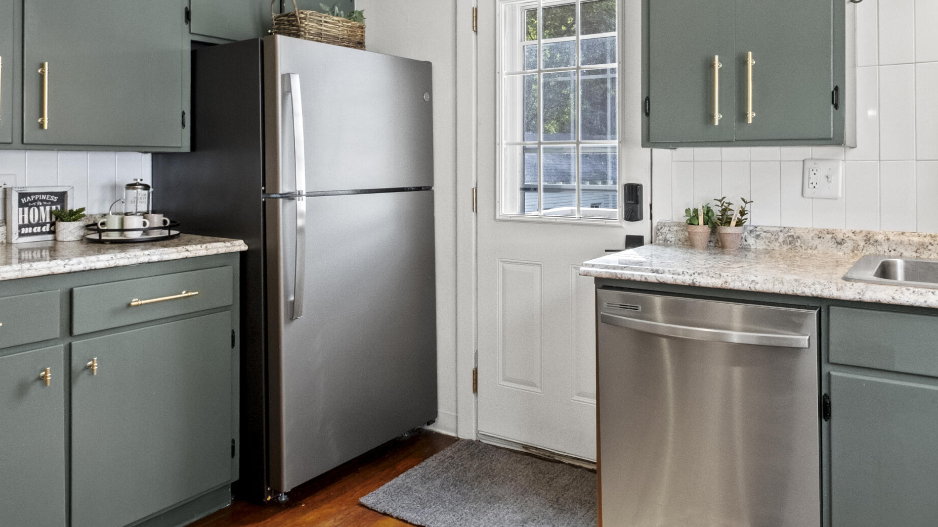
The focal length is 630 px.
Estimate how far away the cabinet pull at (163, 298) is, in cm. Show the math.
Edges: (128, 303), (199, 293)
Actual size ≈ 24.0 cm
Size in pixels = √((199 - 128)² + (303 - 293)²) = 72 px
Distance from the camera = focal length × actual size / size in pixels = 630 × 24.0 / 72 = 210.0 cm
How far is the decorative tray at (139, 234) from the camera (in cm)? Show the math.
Edges: (85, 233), (179, 232)
Actual size ≈ 35.4 cm
Size in pixels = √((179 - 85)² + (233 - 232)²) = 94 px
Distance from the camera = focal length × actual size / size in pixels = 630 × 35.4 / 94 = 237.3 cm
